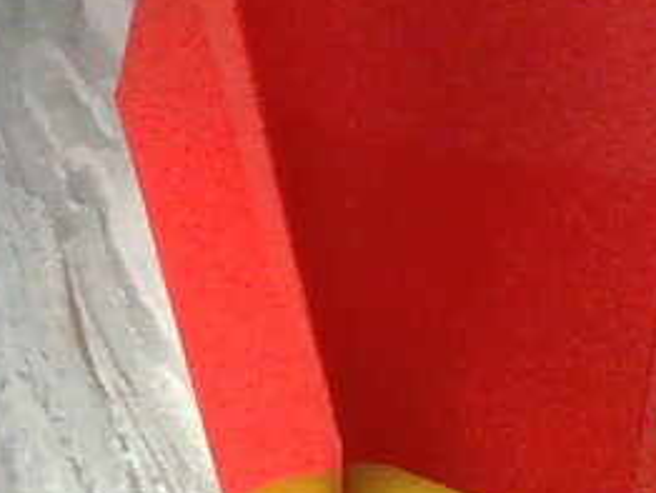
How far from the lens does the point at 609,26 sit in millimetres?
89

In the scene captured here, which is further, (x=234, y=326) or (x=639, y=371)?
(x=234, y=326)

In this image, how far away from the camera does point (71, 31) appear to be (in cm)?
16.4

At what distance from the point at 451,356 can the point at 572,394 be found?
0.041 ft

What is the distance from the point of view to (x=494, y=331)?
0.309 feet

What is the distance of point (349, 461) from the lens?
0.333ft

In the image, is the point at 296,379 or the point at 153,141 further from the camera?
the point at 153,141

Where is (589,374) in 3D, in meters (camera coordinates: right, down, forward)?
(0.023, 0.011, 0.089)

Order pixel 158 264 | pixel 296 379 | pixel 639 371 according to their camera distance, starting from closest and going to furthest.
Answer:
pixel 639 371 < pixel 296 379 < pixel 158 264

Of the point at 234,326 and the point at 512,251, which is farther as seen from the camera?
the point at 234,326

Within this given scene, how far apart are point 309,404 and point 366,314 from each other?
1.7 cm

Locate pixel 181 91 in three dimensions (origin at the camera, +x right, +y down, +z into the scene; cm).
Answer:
(-2.1, -2.2, 13.7)

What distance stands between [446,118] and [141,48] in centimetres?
6.5

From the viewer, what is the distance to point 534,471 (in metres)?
0.091

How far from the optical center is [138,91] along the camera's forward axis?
147 millimetres

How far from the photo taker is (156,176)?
0.141 m

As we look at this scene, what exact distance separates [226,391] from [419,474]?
1.44 inches

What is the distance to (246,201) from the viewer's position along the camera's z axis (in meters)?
0.125

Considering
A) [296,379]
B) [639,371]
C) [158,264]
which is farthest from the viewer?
[158,264]

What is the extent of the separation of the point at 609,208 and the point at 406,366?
0.026m

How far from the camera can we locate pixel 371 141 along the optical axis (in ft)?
0.339

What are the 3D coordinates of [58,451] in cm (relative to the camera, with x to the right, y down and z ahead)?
(-4.1, 3.1, 15.4)
